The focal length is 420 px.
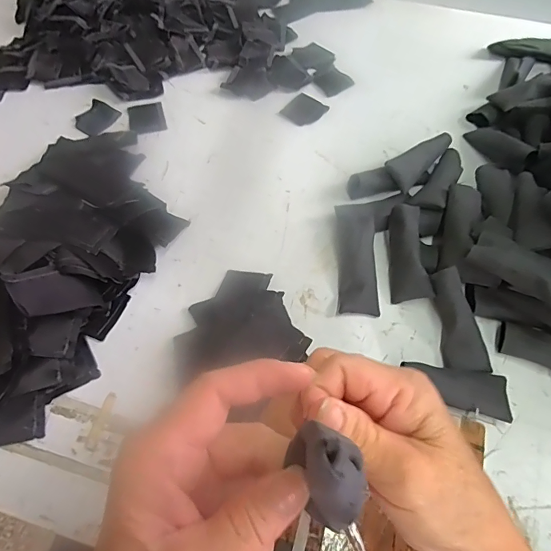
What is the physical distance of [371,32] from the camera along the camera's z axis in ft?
2.199

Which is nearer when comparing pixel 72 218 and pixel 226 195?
pixel 72 218

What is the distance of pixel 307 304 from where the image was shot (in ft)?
1.441

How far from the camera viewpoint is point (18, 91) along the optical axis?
601 millimetres

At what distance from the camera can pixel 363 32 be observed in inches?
26.34

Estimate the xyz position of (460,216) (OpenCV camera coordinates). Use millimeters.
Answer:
(195, -62, 438)

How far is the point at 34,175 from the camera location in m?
0.491

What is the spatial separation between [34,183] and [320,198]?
329 mm

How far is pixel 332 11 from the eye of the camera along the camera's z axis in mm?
693

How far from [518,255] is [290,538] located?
313mm

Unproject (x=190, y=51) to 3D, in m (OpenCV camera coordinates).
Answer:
(-0.127, -0.333, 0.621)

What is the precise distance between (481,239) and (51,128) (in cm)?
55.4

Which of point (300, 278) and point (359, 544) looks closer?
point (359, 544)

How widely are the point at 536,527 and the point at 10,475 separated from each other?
44.6 cm

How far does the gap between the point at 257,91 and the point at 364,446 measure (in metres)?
0.540

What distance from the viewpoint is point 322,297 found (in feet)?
1.453

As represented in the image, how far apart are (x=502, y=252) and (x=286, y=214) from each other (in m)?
0.234

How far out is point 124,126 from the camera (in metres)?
0.572

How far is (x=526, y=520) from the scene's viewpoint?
0.345m

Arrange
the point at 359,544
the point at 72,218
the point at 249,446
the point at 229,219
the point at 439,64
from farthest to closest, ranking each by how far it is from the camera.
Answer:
the point at 439,64, the point at 229,219, the point at 72,218, the point at 359,544, the point at 249,446

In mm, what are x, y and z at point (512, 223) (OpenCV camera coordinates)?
(244, -54, 429)

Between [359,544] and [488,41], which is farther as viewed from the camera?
[488,41]

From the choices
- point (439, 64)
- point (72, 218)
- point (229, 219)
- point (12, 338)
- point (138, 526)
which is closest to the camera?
point (138, 526)
